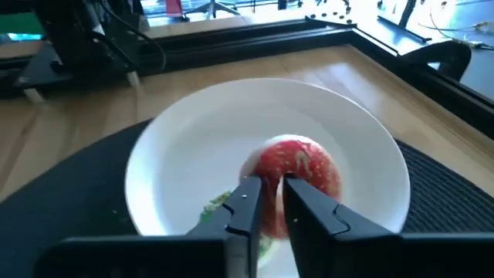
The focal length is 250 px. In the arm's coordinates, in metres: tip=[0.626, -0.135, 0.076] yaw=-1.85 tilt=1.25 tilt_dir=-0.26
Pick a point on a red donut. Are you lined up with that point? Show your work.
Red donut: at (296, 171)
Going straight down, the gripper lands at: (274, 182)
Error right in the image ≈ 0.009 m
Error up in the image ≈ 0.000 m
Image right, in the arm's axes = (cos(yaw), sin(yaw)) = (cos(-1.85), sin(-1.85)) = (-0.276, -0.961)
Image up, in the arm's axes = (-sin(yaw), cos(yaw)) = (0.961, -0.276)
Move = error right × image right + error up × image up = 0.009 × (-0.276, -0.961) + 0.000 × (0.961, -0.276) = (-0.002, -0.009) m
Goal = tip + move = (0.626, -0.135) + (-0.002, -0.009) = (0.624, -0.144) m
Distance to move = √((-0.002)² + (-0.009)²) = 0.009 m
Lined up (within 0.02 m)? 0.009 < 0.02, so yes
